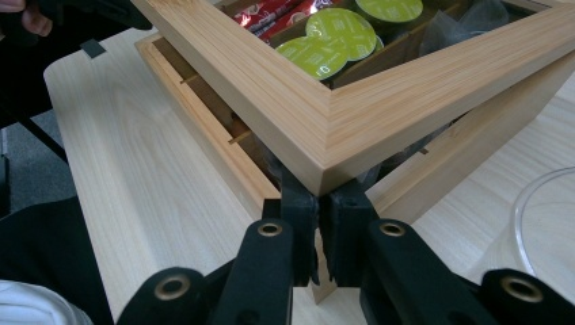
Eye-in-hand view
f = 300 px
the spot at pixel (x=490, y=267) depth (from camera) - 178 mm
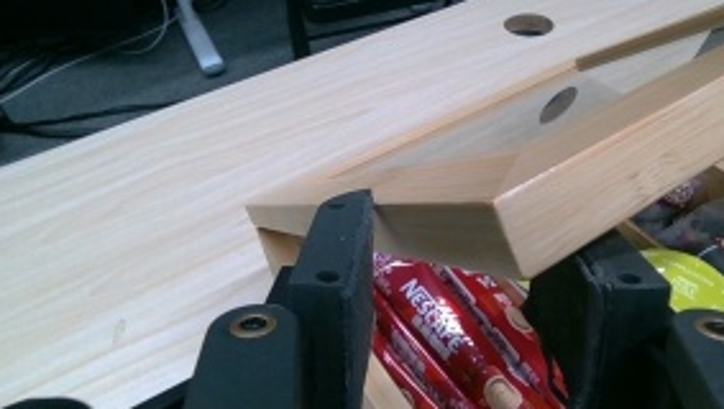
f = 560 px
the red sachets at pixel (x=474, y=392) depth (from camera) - 206 mm
